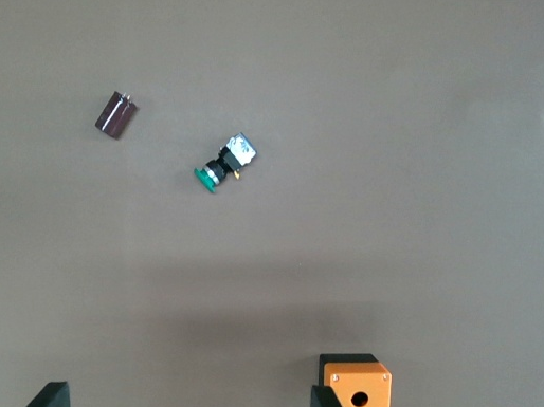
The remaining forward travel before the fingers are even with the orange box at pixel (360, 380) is 33.3cm.
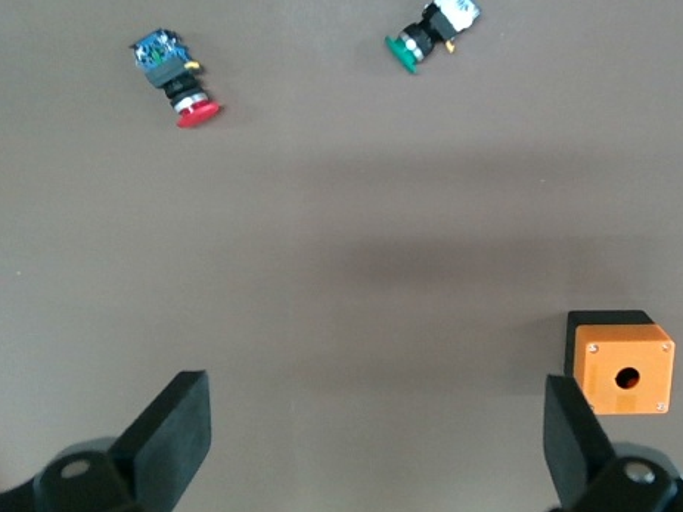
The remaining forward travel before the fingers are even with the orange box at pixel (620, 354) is 31.4cm.
